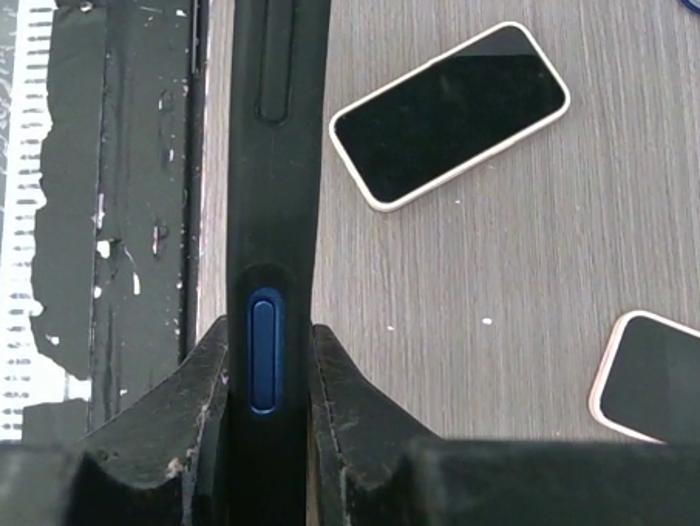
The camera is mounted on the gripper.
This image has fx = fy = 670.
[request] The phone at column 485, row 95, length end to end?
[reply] 153 mm
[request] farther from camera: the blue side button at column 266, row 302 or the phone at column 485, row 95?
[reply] The phone
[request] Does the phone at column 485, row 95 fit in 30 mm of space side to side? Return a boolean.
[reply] False
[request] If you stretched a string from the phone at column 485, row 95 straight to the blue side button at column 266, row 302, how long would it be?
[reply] 394 mm
